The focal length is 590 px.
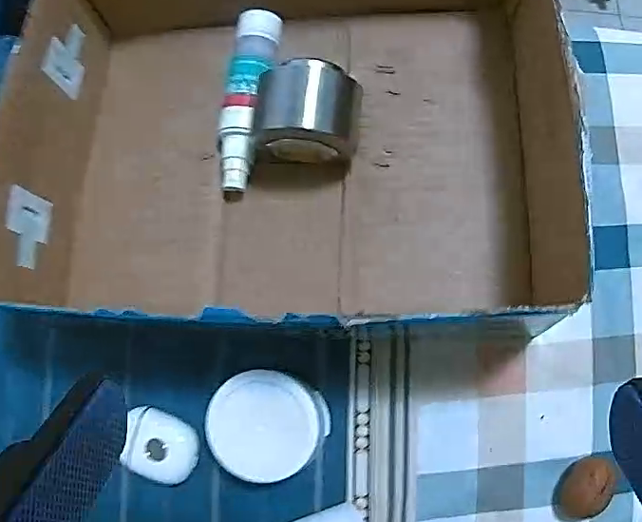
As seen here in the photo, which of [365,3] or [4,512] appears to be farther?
[365,3]

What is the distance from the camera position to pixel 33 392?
1.234 ft

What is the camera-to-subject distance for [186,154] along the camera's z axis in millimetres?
395

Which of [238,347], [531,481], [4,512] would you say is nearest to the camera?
[4,512]

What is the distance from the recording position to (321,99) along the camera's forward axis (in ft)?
1.08

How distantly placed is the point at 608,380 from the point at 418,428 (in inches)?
4.68

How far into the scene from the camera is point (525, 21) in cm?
32.9

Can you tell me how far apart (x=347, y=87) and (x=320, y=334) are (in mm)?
149

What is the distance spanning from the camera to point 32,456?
0.08 metres

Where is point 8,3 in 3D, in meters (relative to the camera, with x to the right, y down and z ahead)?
(-0.501, -0.389, 0.761)

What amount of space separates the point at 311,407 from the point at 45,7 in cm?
31.0

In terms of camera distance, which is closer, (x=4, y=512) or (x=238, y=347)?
(x=4, y=512)

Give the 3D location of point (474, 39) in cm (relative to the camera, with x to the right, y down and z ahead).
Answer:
(10.6, -15.4, 38.0)

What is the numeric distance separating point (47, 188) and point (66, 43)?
10.5 cm

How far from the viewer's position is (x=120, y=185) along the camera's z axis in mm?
398

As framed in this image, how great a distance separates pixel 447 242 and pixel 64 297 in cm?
26.1

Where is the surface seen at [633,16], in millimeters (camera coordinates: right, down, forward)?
(713, -552, 1119)

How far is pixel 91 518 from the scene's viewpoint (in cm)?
34.9

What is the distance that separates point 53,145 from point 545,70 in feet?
1.04

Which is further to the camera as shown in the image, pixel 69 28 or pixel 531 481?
pixel 69 28

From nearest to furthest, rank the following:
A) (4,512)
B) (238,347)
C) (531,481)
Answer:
1. (4,512)
2. (531,481)
3. (238,347)

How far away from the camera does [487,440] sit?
1.063 feet

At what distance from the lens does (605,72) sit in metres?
0.36
